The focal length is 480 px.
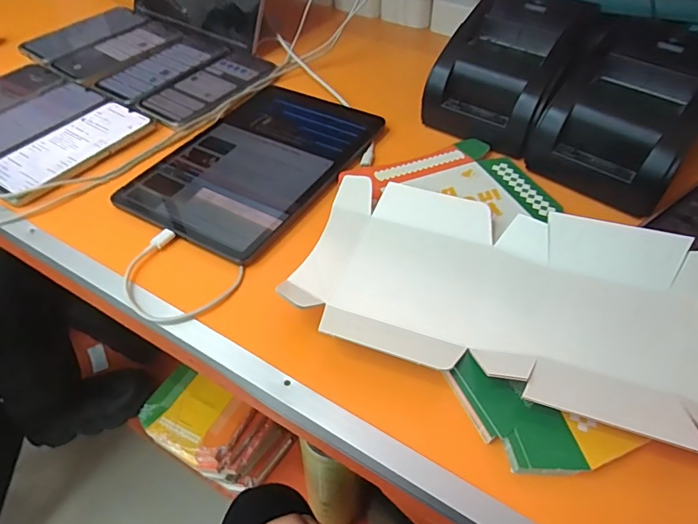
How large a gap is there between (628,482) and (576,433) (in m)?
0.037

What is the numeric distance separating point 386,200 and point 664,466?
28.1 centimetres

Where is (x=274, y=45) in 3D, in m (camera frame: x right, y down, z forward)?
(-0.104, -0.302, 0.684)

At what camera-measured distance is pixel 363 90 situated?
604 mm

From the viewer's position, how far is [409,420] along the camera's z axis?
0.339m

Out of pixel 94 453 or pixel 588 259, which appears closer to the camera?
pixel 588 259

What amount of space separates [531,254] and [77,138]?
47.3 cm

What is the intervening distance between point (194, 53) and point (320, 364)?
19.51 inches

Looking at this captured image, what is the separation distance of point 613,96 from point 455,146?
149 mm

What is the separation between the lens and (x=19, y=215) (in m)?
0.448

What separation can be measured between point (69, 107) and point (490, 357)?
1.772ft

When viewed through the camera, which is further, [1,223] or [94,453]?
[94,453]

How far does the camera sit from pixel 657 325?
350 millimetres

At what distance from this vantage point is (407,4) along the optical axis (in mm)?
715

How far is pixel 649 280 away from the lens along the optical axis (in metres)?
0.370

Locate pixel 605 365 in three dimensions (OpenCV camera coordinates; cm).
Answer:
(17.8, 7.2, 32.6)

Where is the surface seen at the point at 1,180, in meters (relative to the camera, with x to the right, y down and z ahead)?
(-0.339, -0.079, 0.472)

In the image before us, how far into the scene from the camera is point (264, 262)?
0.405 m

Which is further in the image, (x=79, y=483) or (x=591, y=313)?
(x=79, y=483)

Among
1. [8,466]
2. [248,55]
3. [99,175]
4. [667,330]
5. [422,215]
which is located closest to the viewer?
[667,330]

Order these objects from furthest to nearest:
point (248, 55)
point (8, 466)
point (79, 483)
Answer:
point (79, 483)
point (8, 466)
point (248, 55)

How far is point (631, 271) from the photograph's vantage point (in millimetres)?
375

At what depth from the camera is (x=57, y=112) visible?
1.811 feet
